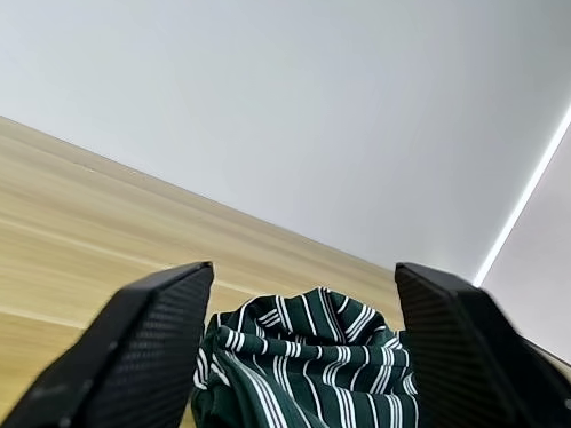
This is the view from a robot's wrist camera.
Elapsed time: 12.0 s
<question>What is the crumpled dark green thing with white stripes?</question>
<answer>It looks like a piece of striped fabric.</answer>
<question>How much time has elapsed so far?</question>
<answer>The elapsed time is 12.0 s.</answer>
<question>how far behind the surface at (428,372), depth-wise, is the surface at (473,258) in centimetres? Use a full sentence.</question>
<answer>Compared with the surface at (428,372), the surface at (473,258) is farther from the lens by 78.4 cm.</answer>
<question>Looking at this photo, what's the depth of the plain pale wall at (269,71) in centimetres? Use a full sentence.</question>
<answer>The range from the camera to the plain pale wall at (269,71) is 56.5 cm.</answer>
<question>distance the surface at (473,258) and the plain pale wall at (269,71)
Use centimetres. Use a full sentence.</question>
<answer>A string stretched from the surface at (473,258) to the plain pale wall at (269,71) would measure 67.4 cm.</answer>
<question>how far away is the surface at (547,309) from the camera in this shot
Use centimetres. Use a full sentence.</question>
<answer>Along the camera's viewing axis, the surface at (547,309) is 74.6 cm out.</answer>
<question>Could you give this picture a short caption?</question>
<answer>Gripper close to a striped green cloth</answer>
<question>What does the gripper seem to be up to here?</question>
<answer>It seems to be picking up or handling a crumpled cloth.</answer>
